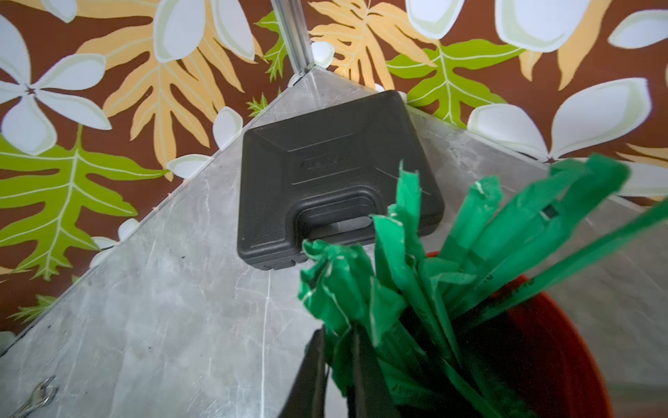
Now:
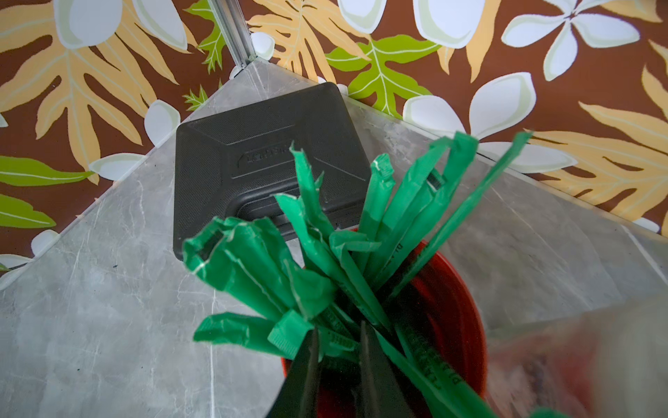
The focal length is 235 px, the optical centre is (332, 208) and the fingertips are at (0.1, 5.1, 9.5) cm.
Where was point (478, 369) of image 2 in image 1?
out of view
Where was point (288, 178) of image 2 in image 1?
[348, 187]
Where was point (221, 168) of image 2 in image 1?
[283, 173]
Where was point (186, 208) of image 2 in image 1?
[250, 210]
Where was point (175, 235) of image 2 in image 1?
[239, 235]
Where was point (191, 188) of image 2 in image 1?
[255, 191]
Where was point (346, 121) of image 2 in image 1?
[409, 130]
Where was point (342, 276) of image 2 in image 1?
[425, 305]
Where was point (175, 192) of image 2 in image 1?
[241, 194]
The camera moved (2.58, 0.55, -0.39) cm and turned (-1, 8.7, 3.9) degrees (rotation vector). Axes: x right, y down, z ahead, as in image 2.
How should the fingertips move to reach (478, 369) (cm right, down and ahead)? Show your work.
Match in image 1: out of view, so can't triangulate
Depth ~ 11.1 cm
Right of the camera ~ 6.9 cm
Down from the camera ~ 7.1 cm
Offset = (right, down, depth) - fingertips = (6.9, 7.1, 11.1) - (0.1, 5.1, 9.5) = (6.8, 2.0, 1.6) cm
Is that point where the fingertips would close? no
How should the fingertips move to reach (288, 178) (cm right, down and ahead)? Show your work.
Match in image 1: (348, 187)
Lens distortion: small
With the camera's turn undone = (348, 187) rotated by (1, -8.7, -3.9) degrees = (311, 183)
Disparity in x = 311 - 288 = 23 px
Pixels from centre = 311 - 332 = -21 px
Depth = (focal length * move right - pixels from centre * move ahead) / disparity = (235 * 2.58 - (-21) * (-0.39)) / 23 = (606.3 - 8.19) / 23 = 598.11 / 23 = 26.0 cm
Right of the camera ~ -4.8 cm
Down from the camera ~ -3.1 cm
Offset = (right, down, depth) - fingertips = (-4.8, -3.1, 26.0) - (0.1, 5.1, 9.5) = (-4.9, -8.2, 16.5) cm
Is that point where the fingertips would close? no
